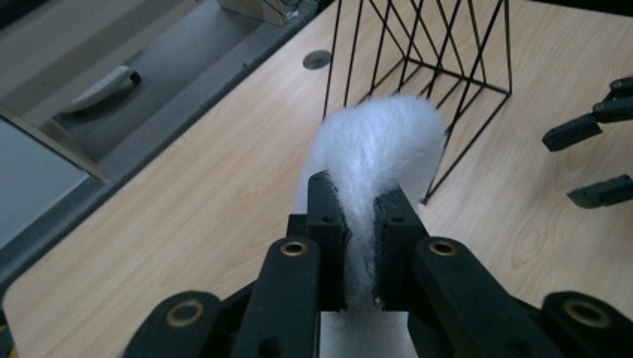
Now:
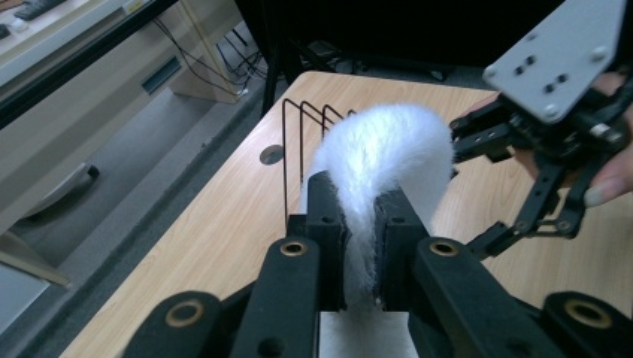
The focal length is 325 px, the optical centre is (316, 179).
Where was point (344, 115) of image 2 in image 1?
[406, 26]
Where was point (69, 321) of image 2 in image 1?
hidden
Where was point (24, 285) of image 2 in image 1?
[67, 172]
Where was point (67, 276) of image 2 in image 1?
[105, 172]
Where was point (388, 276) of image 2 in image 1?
on the gripper
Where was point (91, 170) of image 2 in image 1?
[133, 76]
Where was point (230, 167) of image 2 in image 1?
[270, 68]
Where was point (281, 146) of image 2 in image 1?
[329, 53]
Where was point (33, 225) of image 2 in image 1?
[78, 121]
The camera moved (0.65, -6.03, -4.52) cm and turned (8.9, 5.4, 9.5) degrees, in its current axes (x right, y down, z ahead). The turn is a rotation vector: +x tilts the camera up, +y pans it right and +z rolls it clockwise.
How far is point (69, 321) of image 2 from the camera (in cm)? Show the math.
Same point in image 1: hidden, so can't triangulate
Estimated depth ≈ 121.4 cm
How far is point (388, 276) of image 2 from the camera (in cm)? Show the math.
Same point in image 1: it moves with the camera, so can't triangulate
Estimated depth ≈ 8.1 cm
